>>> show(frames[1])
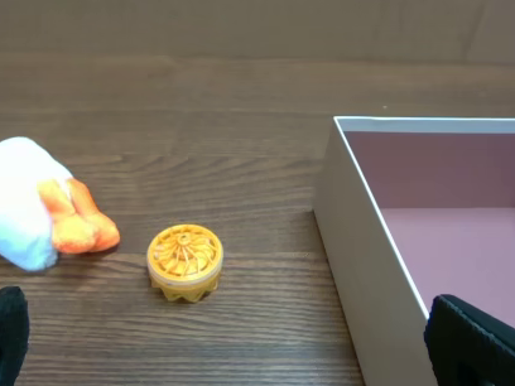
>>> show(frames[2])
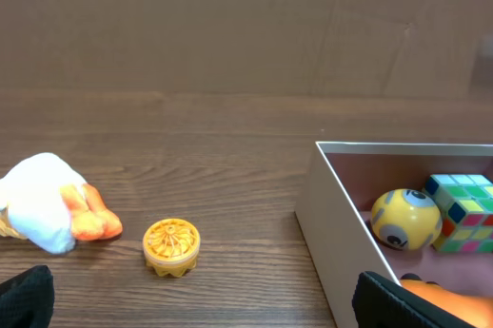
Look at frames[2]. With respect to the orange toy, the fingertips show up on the left side of the frame.
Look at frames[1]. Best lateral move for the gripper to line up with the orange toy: left.
